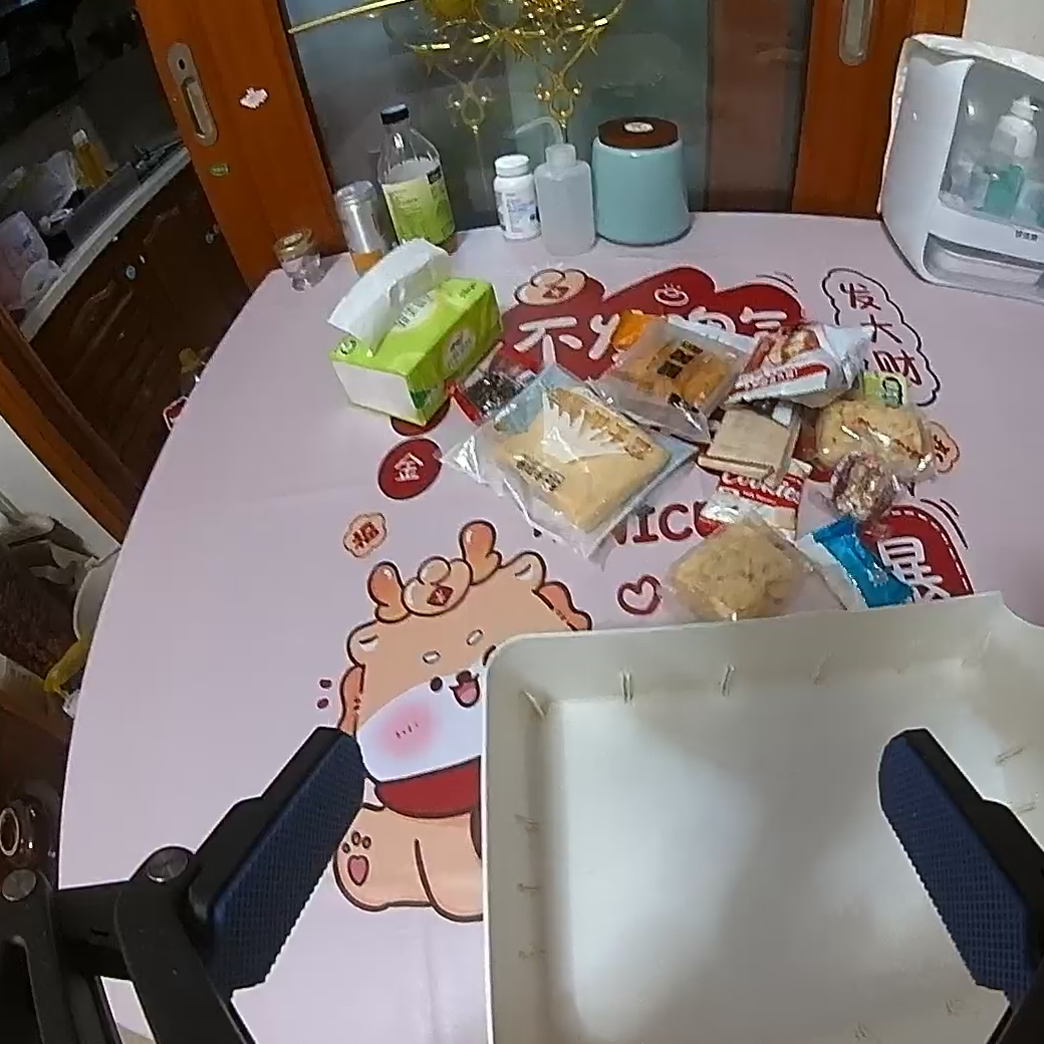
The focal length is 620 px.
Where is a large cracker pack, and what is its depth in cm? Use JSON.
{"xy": [574, 463], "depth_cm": 44.1}
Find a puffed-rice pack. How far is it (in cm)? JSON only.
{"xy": [732, 574], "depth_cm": 38.8}
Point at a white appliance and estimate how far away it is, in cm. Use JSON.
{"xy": [1002, 170], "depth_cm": 47.3}
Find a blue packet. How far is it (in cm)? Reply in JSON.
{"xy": [859, 574], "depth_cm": 39.0}
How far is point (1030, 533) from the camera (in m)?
0.424
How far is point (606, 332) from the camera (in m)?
0.560
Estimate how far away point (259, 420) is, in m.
0.531
